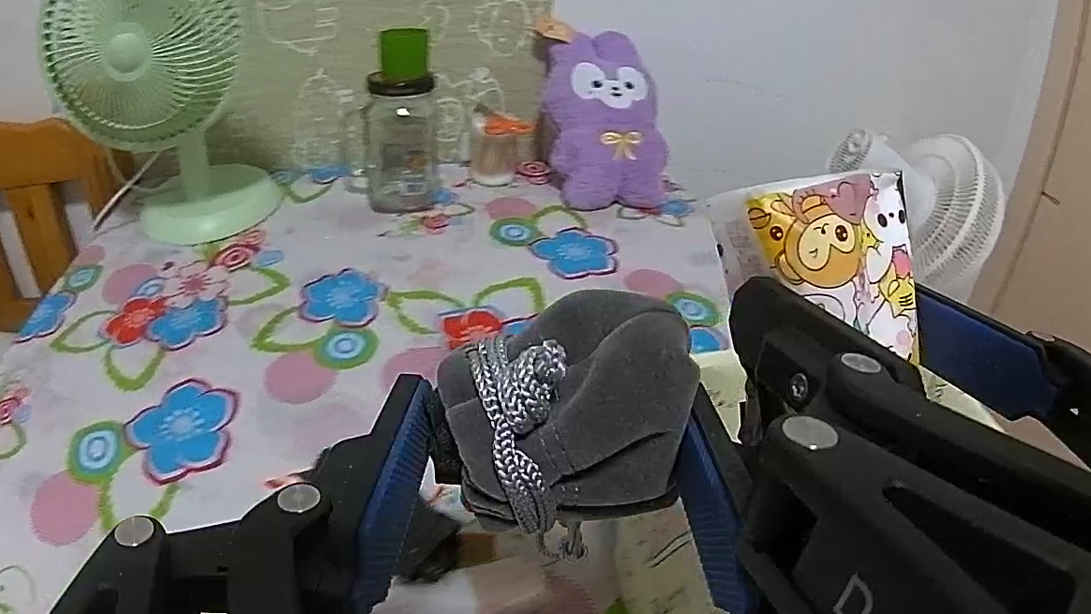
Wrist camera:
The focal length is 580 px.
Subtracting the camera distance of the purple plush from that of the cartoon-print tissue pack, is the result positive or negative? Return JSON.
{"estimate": "negative"}
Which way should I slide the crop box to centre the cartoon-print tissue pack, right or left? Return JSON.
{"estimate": "right"}
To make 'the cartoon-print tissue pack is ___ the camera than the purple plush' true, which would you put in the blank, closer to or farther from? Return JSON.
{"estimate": "closer to"}
